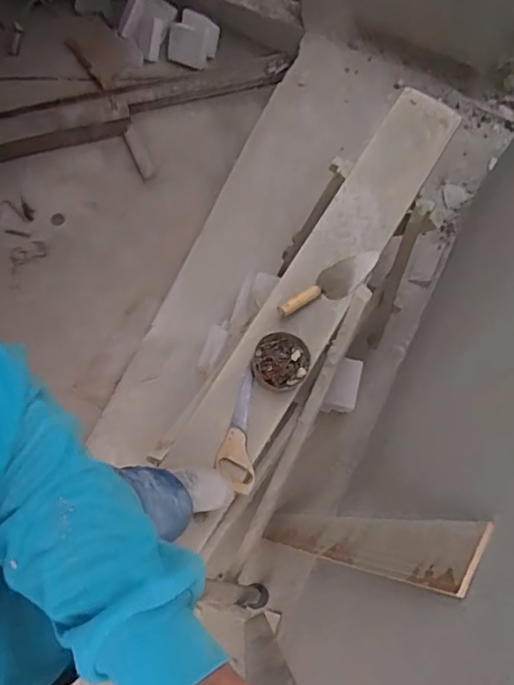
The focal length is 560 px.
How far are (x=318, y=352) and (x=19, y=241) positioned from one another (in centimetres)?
186.5

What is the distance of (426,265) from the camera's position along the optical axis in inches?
93.14

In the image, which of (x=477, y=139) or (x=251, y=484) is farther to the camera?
(x=477, y=139)

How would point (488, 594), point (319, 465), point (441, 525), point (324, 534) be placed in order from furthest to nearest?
point (319, 465) → point (324, 534) → point (441, 525) → point (488, 594)

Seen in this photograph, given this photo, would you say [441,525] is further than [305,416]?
No

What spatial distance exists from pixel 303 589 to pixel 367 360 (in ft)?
3.20

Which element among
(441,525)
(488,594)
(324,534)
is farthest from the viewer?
(324,534)

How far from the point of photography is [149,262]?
2606 millimetres

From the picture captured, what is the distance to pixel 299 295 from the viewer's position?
137.1cm

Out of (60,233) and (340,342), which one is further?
(60,233)

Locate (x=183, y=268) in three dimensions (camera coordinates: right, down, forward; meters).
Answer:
(-0.323, -0.317, 2.514)

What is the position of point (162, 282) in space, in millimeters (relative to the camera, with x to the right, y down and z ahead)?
(-422, -263, 2544)

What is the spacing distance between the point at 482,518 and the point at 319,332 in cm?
72.3

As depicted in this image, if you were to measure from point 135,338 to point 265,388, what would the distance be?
4.582 feet

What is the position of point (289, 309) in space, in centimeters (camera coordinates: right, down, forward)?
(7.8, -7.6, 136.1)

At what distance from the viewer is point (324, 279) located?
4.788 feet

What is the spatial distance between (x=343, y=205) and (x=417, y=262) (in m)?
1.06

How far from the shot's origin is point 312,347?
141.5 centimetres

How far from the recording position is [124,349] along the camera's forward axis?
259.4 cm

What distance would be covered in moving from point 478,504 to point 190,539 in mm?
652

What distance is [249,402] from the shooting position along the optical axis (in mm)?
1334

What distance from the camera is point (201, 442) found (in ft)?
4.33

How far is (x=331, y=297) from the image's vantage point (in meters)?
1.45
